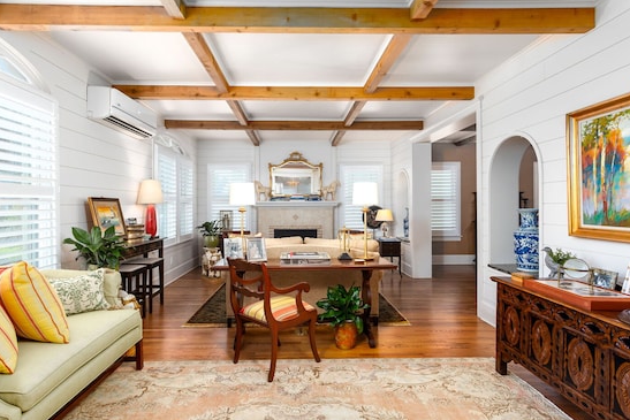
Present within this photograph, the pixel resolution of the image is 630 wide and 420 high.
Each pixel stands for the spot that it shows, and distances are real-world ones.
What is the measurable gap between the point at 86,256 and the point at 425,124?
16.6 ft

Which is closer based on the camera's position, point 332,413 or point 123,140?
point 332,413

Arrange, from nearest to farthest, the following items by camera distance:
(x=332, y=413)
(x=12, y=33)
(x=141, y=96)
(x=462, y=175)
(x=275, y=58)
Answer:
(x=332, y=413), (x=12, y=33), (x=275, y=58), (x=141, y=96), (x=462, y=175)

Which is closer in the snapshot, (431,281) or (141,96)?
(141,96)

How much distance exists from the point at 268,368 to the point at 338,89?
3165mm

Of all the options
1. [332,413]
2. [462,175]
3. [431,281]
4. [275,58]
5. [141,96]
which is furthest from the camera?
[462,175]

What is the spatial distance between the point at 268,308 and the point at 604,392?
2.03m

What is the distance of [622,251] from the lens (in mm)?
2579

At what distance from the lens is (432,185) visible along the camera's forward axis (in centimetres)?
824

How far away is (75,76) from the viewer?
12.1ft

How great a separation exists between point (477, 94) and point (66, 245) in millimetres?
4605

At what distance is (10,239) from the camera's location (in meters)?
2.92

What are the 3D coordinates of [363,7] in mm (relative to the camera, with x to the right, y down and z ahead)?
(339, -1429, 2730)

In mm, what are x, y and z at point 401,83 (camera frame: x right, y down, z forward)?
(991, -1458, 4470)

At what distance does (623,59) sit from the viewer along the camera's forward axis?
2.53 metres

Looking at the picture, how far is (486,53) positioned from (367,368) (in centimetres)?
299

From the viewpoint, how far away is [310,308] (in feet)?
10.2

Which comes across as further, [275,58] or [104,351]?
[275,58]

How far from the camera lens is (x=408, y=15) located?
8.89ft

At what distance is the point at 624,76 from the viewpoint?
2.52 metres

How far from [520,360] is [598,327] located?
806 millimetres

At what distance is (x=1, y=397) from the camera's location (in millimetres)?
1745

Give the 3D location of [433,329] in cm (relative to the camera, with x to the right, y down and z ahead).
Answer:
(121, 122, 399)
